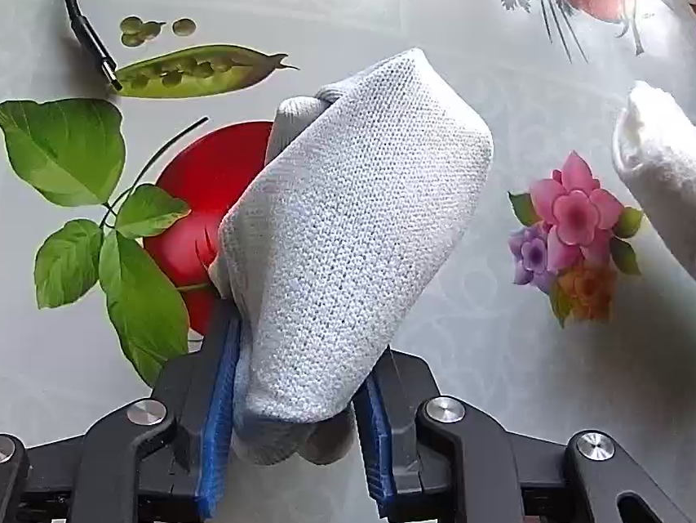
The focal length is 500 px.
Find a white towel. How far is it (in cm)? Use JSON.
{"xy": [362, 198], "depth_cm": 8.6}
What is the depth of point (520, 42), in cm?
16.7
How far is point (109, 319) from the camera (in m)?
0.135
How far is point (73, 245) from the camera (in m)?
0.140
